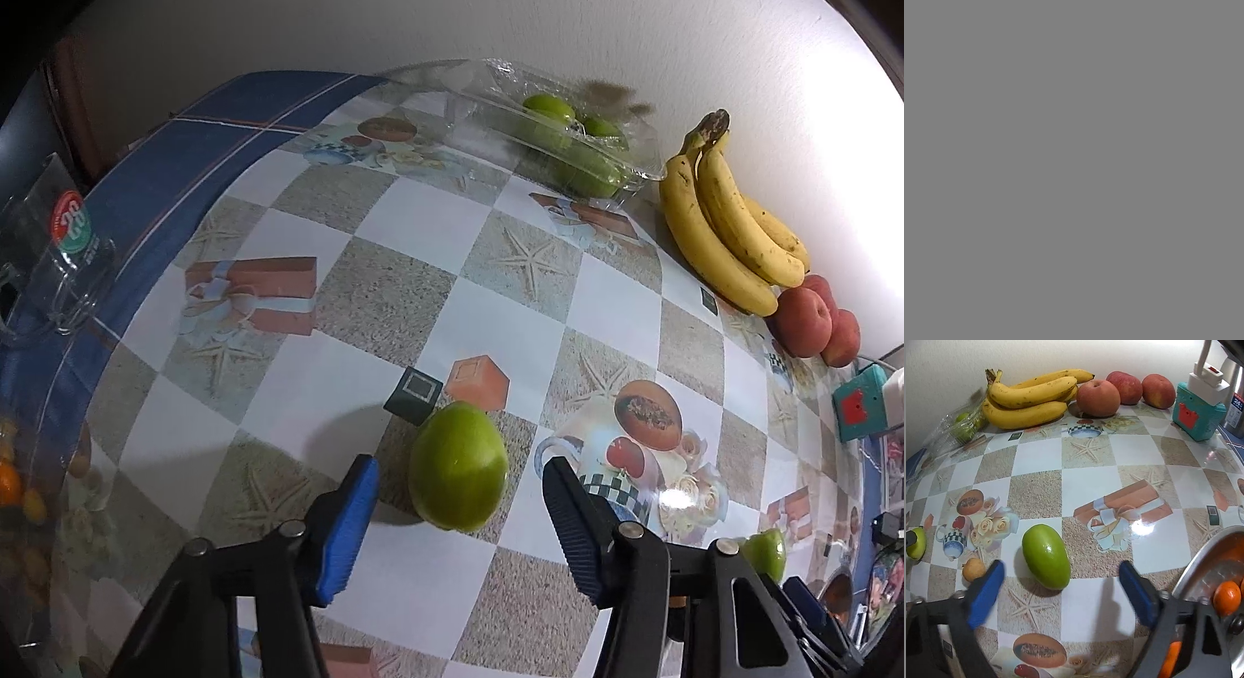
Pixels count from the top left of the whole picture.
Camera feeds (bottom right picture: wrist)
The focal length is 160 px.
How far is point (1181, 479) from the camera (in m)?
0.151
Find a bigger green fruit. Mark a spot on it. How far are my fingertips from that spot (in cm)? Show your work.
Where the fingertips would meet: at (1061, 562), depth ≈ 12.9 cm
Bigger green fruit: at (1047, 556), depth ≈ 11.7 cm
Forward = object depth − fingertip depth = 11.7 − 12.9 = -1.2 cm
Right of the fingertips ≈ -1.1 cm
Down from the fingertips ≈ -0.9 cm
Total distance = √(forward² + right² + down²) = √((-1.2)² + (-1.1)² + (-0.9)²) = 1.9 cm
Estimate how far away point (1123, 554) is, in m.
0.137
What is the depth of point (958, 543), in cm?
17.7
